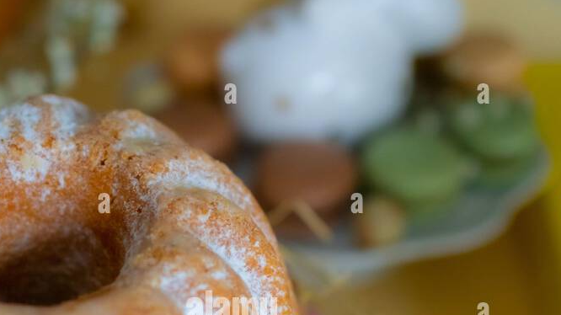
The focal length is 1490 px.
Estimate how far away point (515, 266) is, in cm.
61.9
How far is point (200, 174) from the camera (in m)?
0.447
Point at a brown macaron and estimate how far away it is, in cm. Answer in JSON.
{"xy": [305, 179], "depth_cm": 59.0}
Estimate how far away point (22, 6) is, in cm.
70.2
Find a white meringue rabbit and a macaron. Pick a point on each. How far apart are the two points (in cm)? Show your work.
White meringue rabbit: pixel (335, 46), depth ≈ 61.2 cm
Macaron: pixel (415, 168), depth ≈ 59.7 cm
Difference in the image plane ≈ 6.0 cm
Depth difference = 61.2 − 59.7 = 1.5 cm
Straight-line distance = √(difference in the image plane² + depth difference²) = √(6.0² + 1.5²) = 6.2 cm
